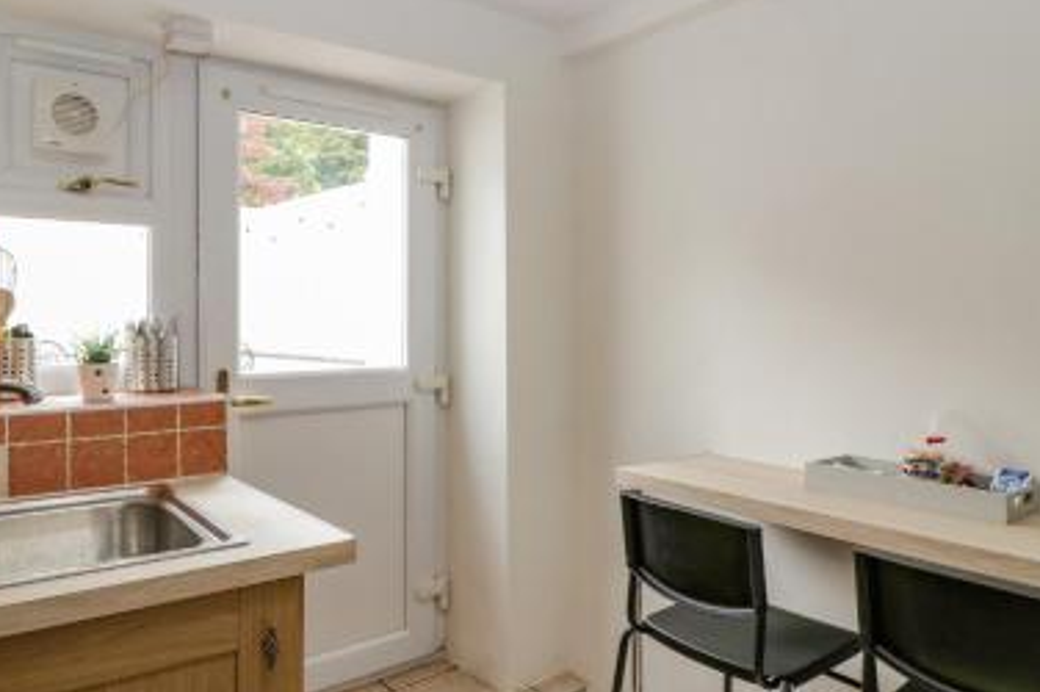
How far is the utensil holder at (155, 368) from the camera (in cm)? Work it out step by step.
Opposite edges: (151, 337), (151, 394)
True size ≈ 14.2 cm
Apparent size = 394 - 337 = 57 px
Focal length ≈ 790 px
Distance from the camera = focal length * true size / apparent size = 790 * 14.2 / 57 = 196.8 cm
